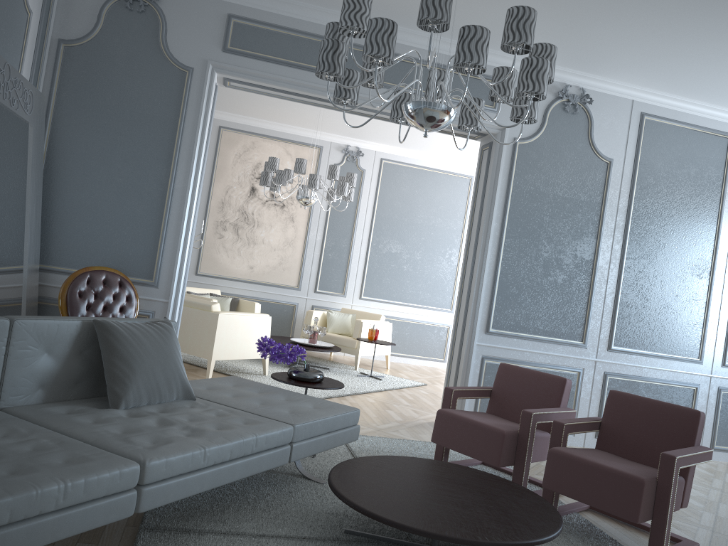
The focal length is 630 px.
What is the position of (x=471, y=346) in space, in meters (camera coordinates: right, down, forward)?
(0.78, 0.61, 4.54)

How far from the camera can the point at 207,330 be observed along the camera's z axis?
16.9 feet

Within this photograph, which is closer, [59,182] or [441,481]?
[441,481]

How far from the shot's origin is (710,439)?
16.3 feet

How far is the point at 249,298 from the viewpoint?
7.77m

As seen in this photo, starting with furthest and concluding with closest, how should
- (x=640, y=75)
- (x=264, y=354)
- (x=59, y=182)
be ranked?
1. (x=640, y=75)
2. (x=59, y=182)
3. (x=264, y=354)

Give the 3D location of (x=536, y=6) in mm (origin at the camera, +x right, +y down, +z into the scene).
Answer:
(1021, -1512, 3734)

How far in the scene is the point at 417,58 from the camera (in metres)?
4.44

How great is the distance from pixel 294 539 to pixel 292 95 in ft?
9.95

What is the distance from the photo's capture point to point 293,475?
9.94 ft

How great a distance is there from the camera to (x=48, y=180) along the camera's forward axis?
3908 millimetres

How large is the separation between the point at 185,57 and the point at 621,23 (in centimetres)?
272

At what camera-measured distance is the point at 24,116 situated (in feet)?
11.3

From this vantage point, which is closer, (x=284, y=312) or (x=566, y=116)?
(x=566, y=116)

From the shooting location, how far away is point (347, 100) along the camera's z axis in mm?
2903

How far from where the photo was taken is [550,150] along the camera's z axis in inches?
183

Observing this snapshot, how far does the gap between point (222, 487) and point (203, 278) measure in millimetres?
5159

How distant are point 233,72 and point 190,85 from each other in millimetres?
293

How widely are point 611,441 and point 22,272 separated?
3.29 m

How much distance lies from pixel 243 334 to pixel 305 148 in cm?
327

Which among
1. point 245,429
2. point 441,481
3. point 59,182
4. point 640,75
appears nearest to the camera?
point 245,429

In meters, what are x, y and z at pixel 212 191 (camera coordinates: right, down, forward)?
(-1.84, -0.86, 7.67)

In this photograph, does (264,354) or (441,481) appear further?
(264,354)
